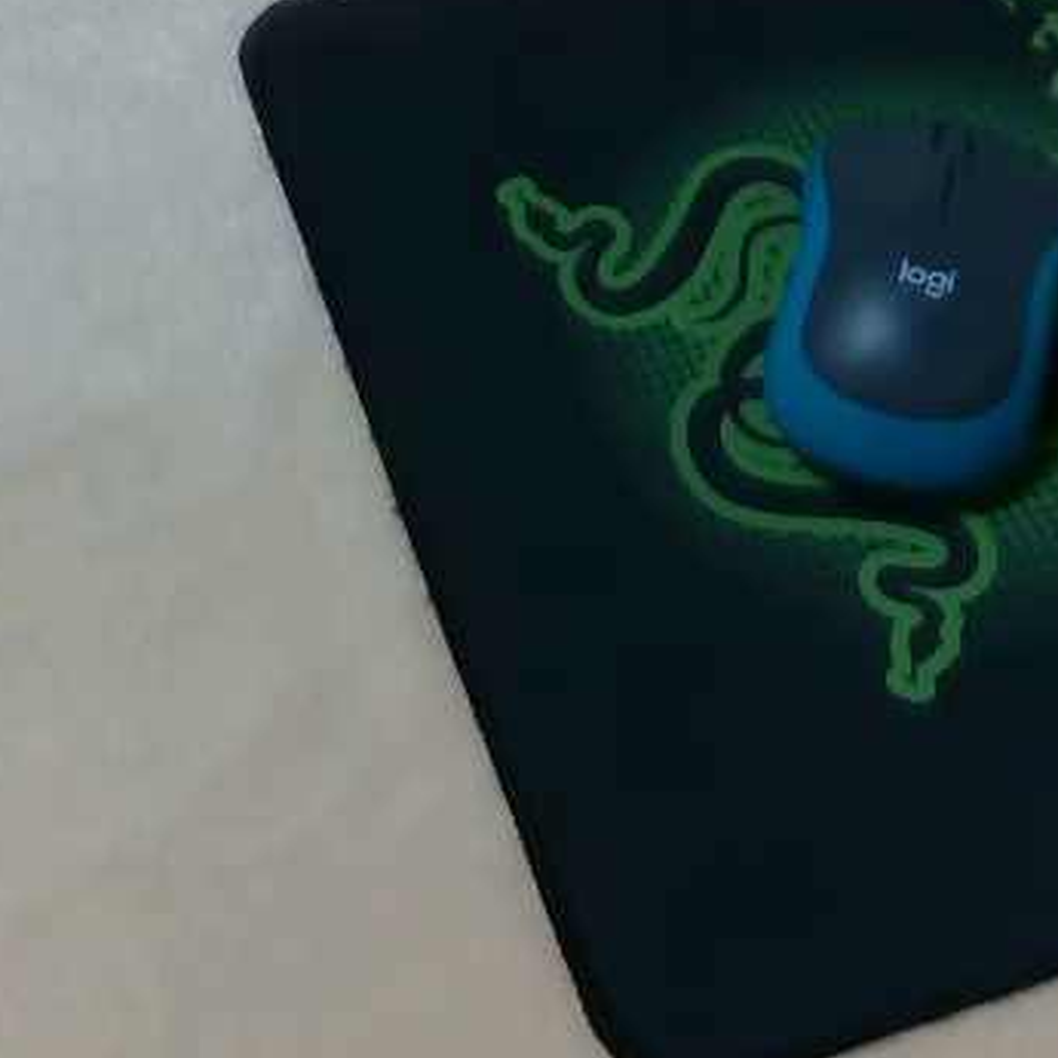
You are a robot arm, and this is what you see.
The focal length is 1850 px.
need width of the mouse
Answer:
5.3cm
